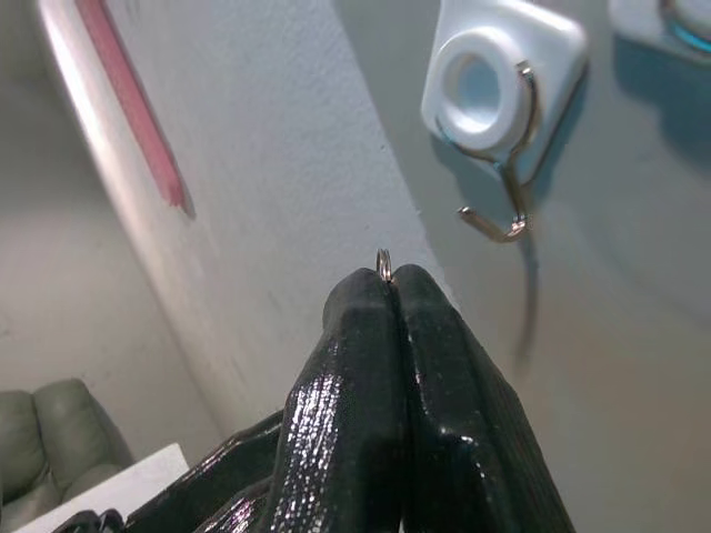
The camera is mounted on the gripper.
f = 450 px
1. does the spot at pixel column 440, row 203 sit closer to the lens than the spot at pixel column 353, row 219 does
Yes
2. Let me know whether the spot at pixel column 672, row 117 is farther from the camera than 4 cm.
Yes
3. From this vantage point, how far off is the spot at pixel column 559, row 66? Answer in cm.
Approx. 9.5 cm
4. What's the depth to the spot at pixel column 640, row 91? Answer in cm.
Approx. 8.8 cm
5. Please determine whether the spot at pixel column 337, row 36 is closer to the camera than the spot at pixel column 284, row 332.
Yes
